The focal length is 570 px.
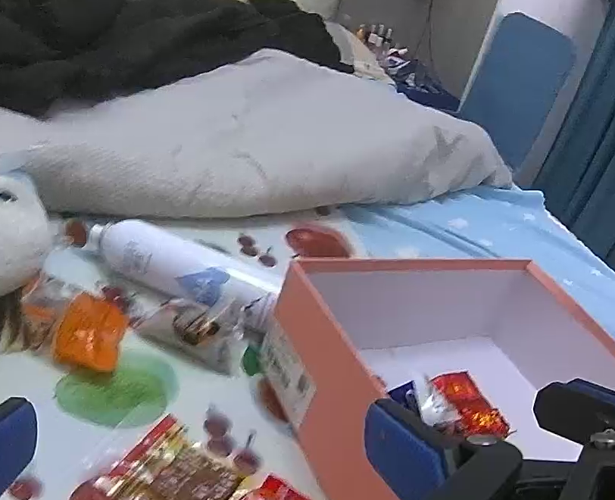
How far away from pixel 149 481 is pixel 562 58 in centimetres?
188.7

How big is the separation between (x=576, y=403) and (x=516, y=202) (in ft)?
3.349

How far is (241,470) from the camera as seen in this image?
419 mm

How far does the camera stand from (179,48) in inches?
33.74

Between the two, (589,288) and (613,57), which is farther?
(613,57)

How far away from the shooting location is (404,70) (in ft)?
7.112

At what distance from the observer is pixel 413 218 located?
2.954 ft

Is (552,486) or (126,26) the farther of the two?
(126,26)

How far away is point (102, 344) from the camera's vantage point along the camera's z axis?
1.498 ft

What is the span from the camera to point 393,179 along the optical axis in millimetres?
851

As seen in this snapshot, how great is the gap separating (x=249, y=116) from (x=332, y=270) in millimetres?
397

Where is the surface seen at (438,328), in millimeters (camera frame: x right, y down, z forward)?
(151, 87, 634)

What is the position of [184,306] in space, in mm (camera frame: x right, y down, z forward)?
(-113, 52, 512)

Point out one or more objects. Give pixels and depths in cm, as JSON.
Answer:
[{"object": "white bottle", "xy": [173, 260], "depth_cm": 54.1}, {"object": "orange packet", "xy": [86, 332], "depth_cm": 44.4}, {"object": "grey duvet", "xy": [128, 139], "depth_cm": 65.3}, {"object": "brown-and-red snack packet", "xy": [196, 481], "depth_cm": 39.6}, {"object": "orange box", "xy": [325, 398], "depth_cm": 42.8}]

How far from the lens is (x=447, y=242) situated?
34.37 inches

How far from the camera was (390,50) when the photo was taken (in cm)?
226.7

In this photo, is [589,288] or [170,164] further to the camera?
[589,288]

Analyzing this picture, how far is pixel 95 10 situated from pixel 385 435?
0.878 metres
